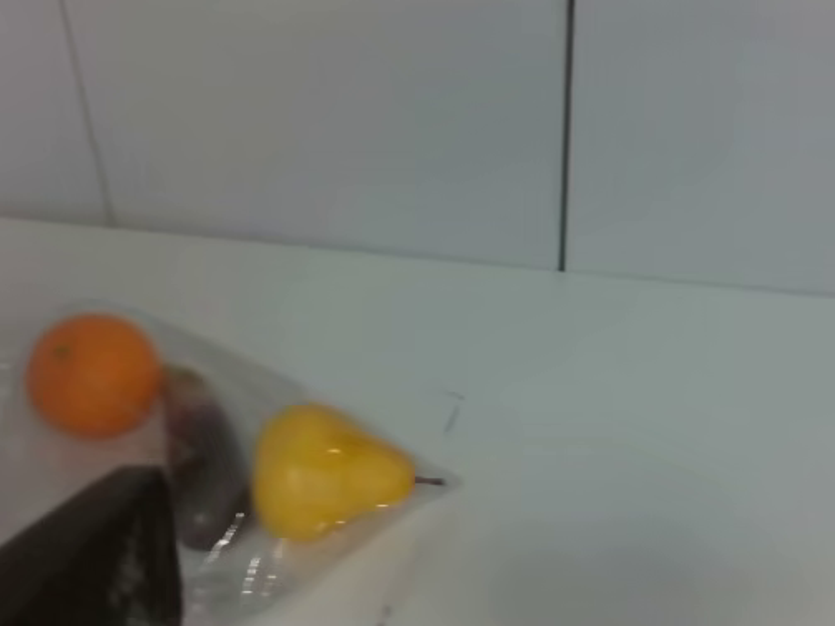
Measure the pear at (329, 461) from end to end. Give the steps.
Actual size ≈ 7.4 cm
Edge pixels: (252, 495), (378, 440)
Apparent size = √((378 - 252)² + (495 - 440)²) = 137 px
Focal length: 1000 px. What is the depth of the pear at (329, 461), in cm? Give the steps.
Distance from the camera = focal length × actual size / apparent size = 1000 × 7.4 / 137 = 54.0 cm
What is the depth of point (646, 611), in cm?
52.5
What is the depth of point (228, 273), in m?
0.80
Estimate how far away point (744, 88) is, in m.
0.68
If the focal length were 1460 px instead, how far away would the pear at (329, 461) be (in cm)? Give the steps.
Distance from the camera = focal length × actual size / apparent size = 1460 × 7.4 / 137 = 78.9 cm
